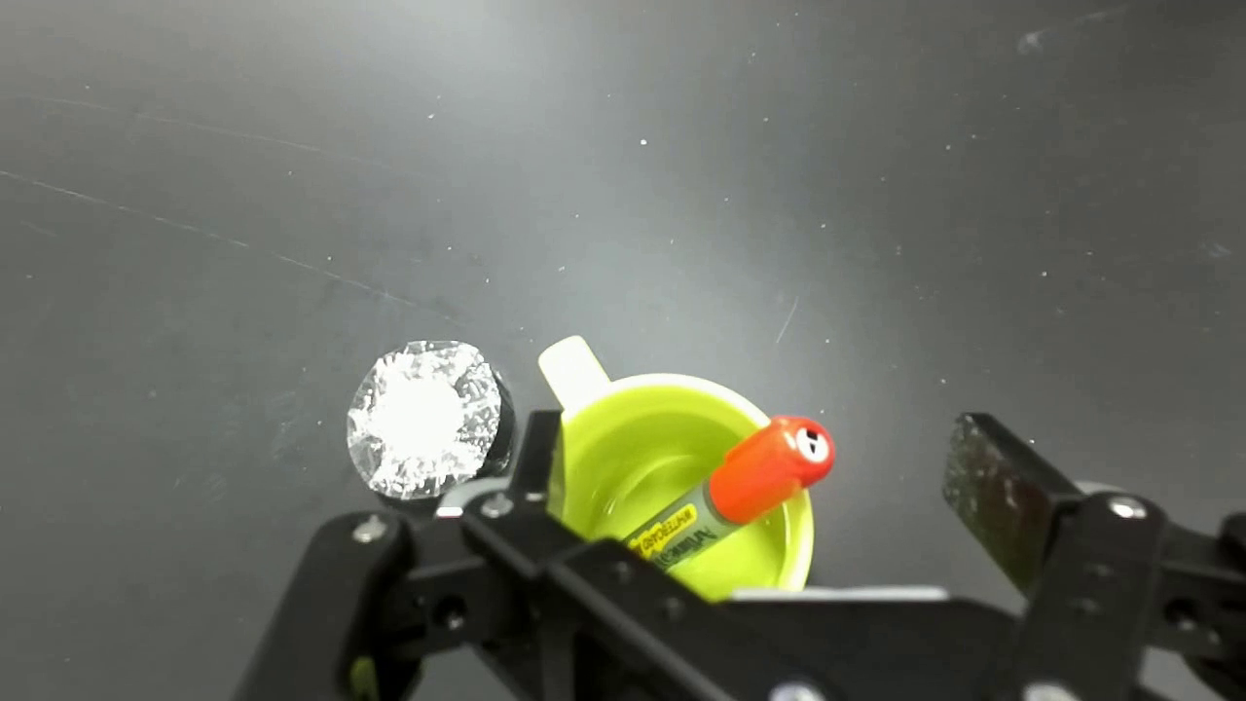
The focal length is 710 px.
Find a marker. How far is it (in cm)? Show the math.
Pixel: (733, 488)
Endpoints: (714, 470), (749, 523)
Size in pixels = √((749 − 714)² + (523 − 470)²) = 64 px
Actual size ≈ 1.7 cm
Depth = focal length × actual size / size in pixels = 710 × 1.7 / 64 = 18.9 cm
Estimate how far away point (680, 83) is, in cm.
37.2
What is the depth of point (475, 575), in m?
0.11
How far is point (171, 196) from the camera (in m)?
0.40
